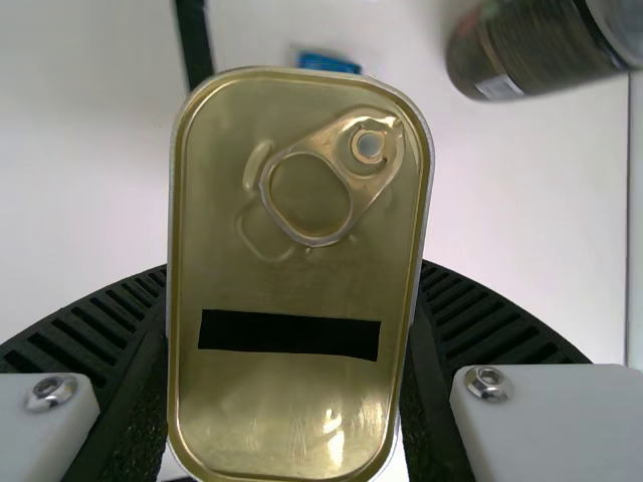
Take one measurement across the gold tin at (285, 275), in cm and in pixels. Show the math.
Real size ~ 5.4 cm
Edges: (168, 273), (416, 279)
Size in the image = sqrt((416 - 168)**2 + (279 - 273)**2) = 248 px
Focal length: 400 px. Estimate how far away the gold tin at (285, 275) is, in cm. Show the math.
Distance from the camera = focal length * real size / size in the image = 400 * 5.4 / 248 = 8.7 cm
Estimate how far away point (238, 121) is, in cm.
8.0
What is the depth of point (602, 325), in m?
0.332
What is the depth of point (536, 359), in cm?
7.4
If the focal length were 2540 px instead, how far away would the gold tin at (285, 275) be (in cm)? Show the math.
Distance from the camera = focal length * real size / size in the image = 2540 * 5.4 / 248 = 55.3 cm
